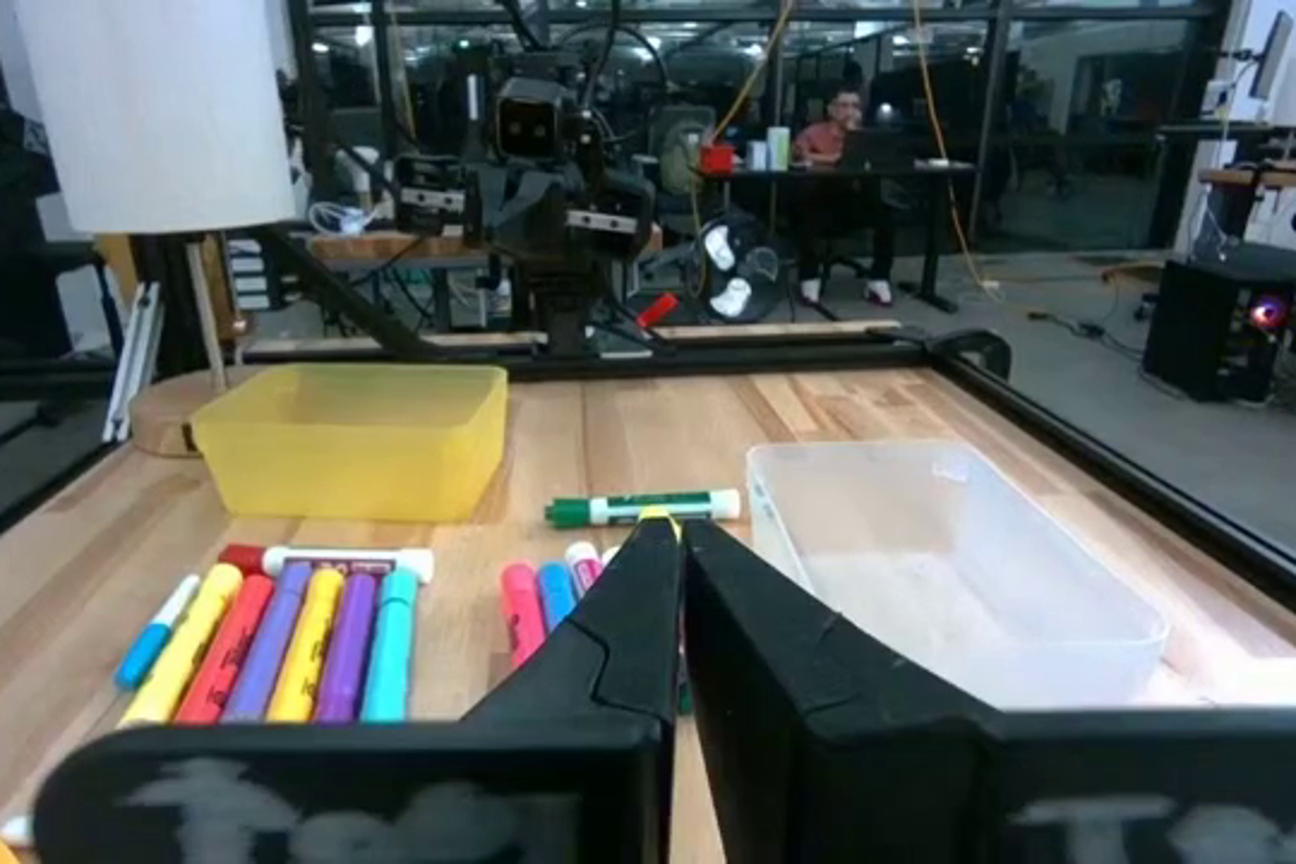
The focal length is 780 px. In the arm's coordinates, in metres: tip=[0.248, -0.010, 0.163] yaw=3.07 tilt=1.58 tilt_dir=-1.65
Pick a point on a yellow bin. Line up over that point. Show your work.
Yellow bin: at (337, 442)
Spot straight below the gripper: below the image
Error right in the image: about -0.190 m
Error up in the image: about 0.355 m
Image right, in the arm's axes = (cos(yaw), sin(yaw)) = (cos(3.07), sin(3.07)) = (-0.997, 0.072)
Image up, in the arm's axes = (-sin(yaw), cos(yaw)) = (-0.072, -0.997)
Move = error right * image right + error up * image up = -0.190 * (-0.997, 0.072) + 0.355 * (-0.072, -0.997) = (0.164, -0.368) m
Target = tip + move = (0.248, -0.010) + (0.164, -0.368) = (0.412, -0.378) m
Length of the move = sqrt(0.164^2 + (-0.368)^2) = 0.403 m
Lined up already (within 0.02 m)? 0.403 >= 0.02, so no
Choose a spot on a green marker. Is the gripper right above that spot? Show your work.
Green marker: at (598, 514)
Spot straight below the gripper: below the image
Error right in the image: about -0.030 m
Error up in the image: about 0.340 m
Image right, in the arm's axes = (cos(yaw), sin(yaw)) = (cos(3.07), sin(3.07)) = (-0.997, 0.072)
Image up, in the arm's axes = (-sin(yaw), cos(yaw)) = (-0.072, -0.997)
Move = error right * image right + error up * image up = -0.030 * (-0.997, 0.072) + 0.340 * (-0.072, -0.997) = (0.005, -0.341) m
Target = tip + move = (0.248, -0.010) + (0.005, -0.341) = (0.253, -0.351) m
Length of the move = sqrt(0.005^2 + (-0.341)^2) = 0.341 m
Lined up (within 0.02 m)? 0.341 >= 0.02, so no
